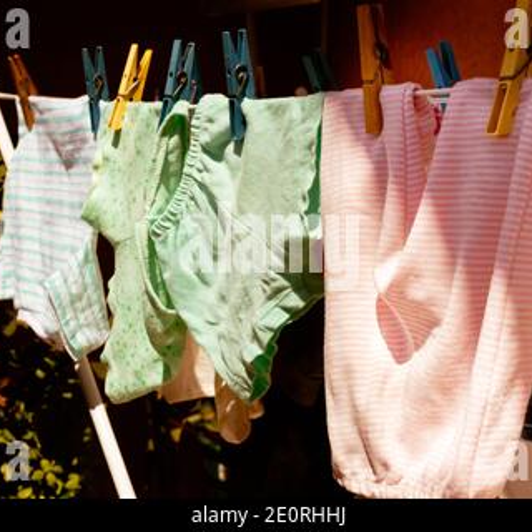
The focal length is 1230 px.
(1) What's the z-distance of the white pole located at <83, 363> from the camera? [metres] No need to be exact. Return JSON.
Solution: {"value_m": 1.11}
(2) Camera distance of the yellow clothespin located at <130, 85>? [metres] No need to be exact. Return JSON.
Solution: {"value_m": 0.94}
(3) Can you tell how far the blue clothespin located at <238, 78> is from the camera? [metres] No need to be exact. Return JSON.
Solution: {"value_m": 0.86}
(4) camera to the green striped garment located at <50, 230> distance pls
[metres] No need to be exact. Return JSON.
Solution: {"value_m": 1.00}
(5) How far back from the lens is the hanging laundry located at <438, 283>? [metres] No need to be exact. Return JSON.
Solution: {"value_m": 0.78}
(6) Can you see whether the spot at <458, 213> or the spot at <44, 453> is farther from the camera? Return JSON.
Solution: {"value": "spot at <44, 453>"}
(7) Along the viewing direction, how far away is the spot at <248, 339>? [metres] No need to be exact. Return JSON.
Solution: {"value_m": 0.86}
